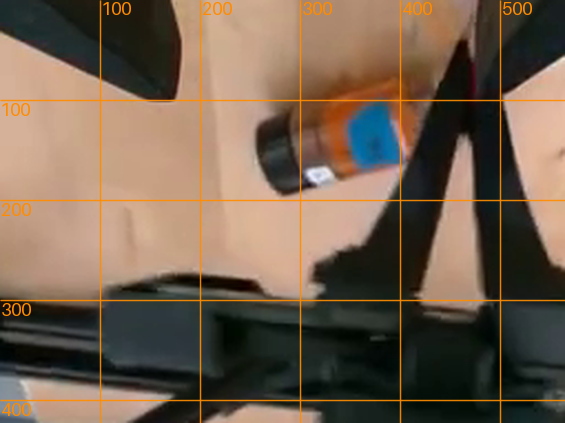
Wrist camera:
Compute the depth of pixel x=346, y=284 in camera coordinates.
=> around 17.8 cm
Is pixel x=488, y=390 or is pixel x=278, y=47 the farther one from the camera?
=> pixel x=278, y=47
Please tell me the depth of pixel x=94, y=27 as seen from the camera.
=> around 8.5 cm
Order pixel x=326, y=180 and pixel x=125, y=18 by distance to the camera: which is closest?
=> pixel x=125, y=18
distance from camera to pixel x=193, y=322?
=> around 18.5 cm
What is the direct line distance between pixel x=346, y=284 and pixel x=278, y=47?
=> around 22.7 cm
